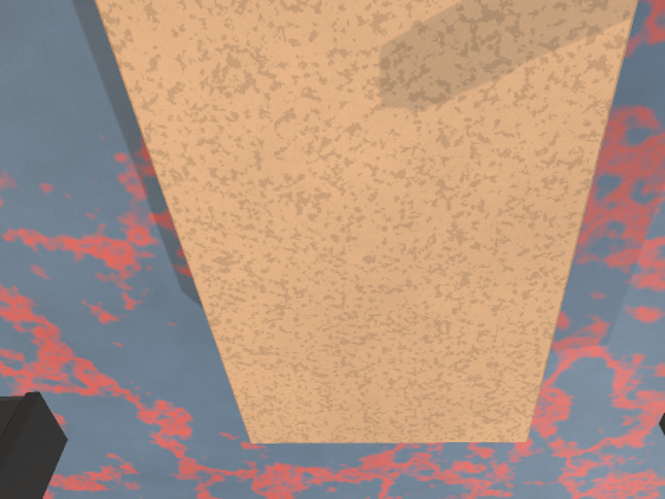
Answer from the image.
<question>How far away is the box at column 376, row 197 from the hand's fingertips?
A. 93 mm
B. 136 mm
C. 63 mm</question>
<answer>C</answer>
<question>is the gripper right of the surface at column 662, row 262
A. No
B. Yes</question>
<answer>A</answer>
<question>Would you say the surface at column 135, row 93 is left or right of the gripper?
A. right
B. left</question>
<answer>B</answer>
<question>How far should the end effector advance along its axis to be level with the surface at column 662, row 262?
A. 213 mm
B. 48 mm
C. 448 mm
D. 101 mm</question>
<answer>D</answer>
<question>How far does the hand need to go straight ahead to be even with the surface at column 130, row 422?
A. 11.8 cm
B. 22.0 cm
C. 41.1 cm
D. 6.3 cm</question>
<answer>A</answer>
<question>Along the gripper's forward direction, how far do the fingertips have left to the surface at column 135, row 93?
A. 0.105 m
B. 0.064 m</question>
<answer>B</answer>
